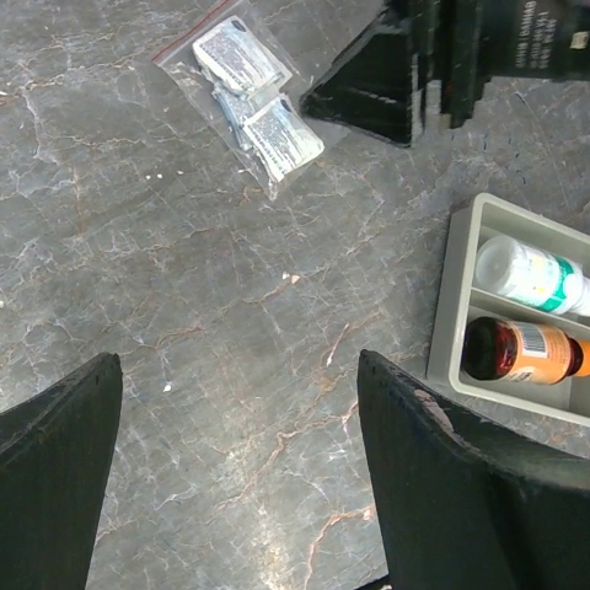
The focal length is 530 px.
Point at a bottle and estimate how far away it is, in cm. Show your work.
Position in the image: (516, 350)
Opposite edges: (528, 381), (532, 324)
Size in pixels = √((532 − 528)² + (381 − 324)²) = 57 px
Real size ≈ 3.9 cm
Depth = focal length × real size / size in pixels = 530 × 3.9 / 57 = 36.3 cm
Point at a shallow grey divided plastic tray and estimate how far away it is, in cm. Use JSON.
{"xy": [574, 400], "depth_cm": 42.1}
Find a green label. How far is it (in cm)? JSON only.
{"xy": [556, 300], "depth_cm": 38.0}
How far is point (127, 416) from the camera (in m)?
0.314
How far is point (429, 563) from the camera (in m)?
0.092
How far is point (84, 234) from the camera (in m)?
0.317
